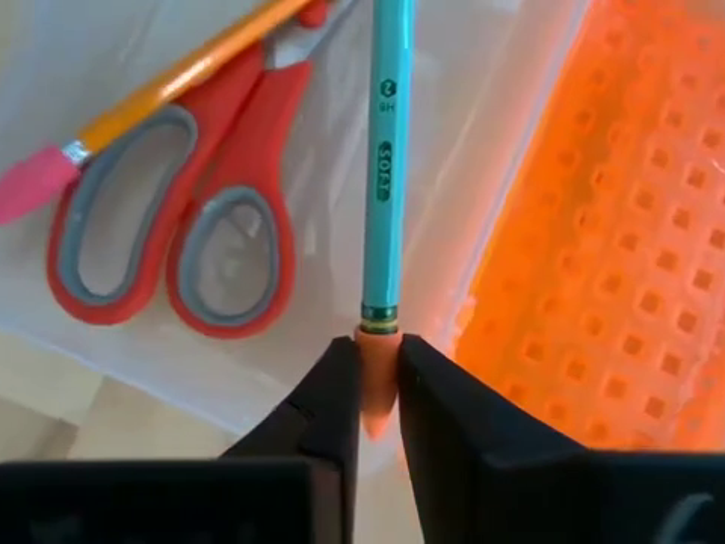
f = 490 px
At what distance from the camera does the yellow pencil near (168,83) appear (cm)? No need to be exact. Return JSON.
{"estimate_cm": 14}

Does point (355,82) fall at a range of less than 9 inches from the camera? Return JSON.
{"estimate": true}

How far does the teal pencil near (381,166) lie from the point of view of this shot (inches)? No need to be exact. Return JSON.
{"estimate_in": 4}

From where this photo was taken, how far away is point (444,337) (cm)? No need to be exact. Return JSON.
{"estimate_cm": 17}

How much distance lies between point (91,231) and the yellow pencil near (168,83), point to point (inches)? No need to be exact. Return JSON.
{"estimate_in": 2}

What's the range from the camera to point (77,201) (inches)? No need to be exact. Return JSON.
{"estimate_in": 5}

